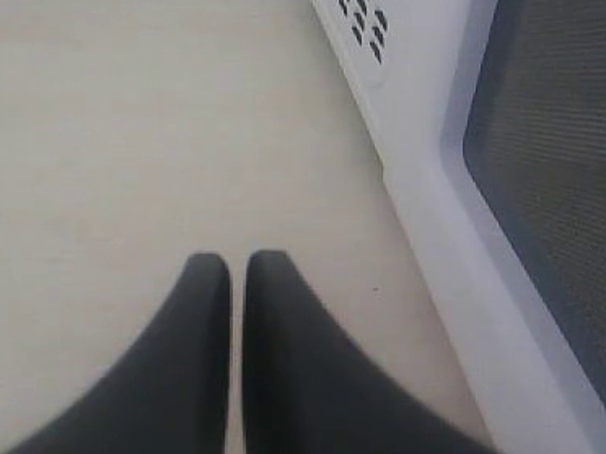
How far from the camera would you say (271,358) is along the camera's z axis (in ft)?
0.290

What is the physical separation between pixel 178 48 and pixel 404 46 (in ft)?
0.660

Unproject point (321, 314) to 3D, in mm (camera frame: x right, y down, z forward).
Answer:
(2, 10, 98)

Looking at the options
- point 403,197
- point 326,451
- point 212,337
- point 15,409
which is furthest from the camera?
point 403,197

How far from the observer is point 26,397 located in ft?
0.998

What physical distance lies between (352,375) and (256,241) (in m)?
0.300

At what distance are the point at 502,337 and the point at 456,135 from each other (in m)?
0.089

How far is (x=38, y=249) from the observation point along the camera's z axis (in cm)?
36.5

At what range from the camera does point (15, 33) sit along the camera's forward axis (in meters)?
0.527

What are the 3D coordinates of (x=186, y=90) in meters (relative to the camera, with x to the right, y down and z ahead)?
(-0.072, -0.084, 0.486)

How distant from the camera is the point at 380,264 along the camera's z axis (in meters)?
0.377

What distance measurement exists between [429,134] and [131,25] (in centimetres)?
27.7

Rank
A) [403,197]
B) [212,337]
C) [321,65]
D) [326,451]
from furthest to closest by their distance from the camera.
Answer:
[321,65] → [403,197] → [212,337] → [326,451]

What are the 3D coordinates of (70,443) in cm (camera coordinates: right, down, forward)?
(-1.9, 1.8, 6.8)

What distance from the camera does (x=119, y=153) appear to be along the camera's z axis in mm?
428

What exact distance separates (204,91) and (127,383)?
42.0 cm

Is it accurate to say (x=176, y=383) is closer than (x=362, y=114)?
Yes

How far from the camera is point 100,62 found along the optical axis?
0.505m

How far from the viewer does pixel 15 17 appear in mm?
546

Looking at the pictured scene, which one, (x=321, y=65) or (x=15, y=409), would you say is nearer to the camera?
(x=15, y=409)

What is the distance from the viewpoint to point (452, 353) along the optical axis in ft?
1.118

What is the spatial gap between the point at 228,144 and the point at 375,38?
9.9cm

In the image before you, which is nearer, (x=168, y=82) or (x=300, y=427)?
(x=300, y=427)
